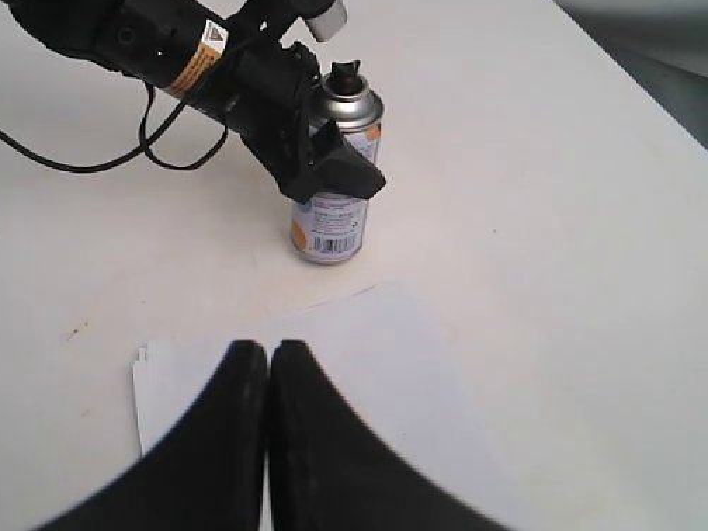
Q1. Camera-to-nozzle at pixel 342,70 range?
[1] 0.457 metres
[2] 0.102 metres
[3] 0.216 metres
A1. [1]

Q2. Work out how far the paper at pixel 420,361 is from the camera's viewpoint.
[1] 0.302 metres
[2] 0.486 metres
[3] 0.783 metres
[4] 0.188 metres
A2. [2]

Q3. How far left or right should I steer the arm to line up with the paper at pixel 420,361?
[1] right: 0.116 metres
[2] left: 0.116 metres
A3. [1]

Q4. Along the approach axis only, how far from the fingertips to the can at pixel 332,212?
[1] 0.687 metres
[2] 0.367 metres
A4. [2]

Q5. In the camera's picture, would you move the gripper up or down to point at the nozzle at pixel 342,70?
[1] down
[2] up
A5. [2]

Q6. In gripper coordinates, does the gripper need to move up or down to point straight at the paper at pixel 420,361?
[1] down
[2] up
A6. [1]

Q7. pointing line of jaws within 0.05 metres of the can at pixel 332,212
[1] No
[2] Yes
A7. [1]

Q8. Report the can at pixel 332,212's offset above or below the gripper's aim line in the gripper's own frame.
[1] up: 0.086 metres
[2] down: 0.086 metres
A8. [2]

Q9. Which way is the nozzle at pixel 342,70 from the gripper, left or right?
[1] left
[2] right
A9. [2]

